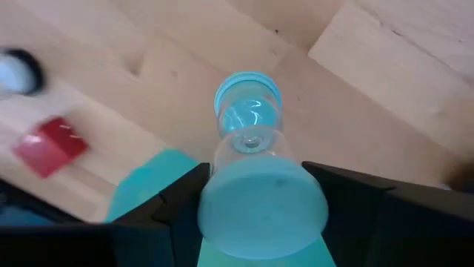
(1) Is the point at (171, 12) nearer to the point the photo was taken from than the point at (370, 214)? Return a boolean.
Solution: False
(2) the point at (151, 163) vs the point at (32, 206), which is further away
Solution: point at (32, 206)
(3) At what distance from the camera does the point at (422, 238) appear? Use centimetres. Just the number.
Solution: 4.6
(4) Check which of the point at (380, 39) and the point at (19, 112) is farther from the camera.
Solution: point at (19, 112)
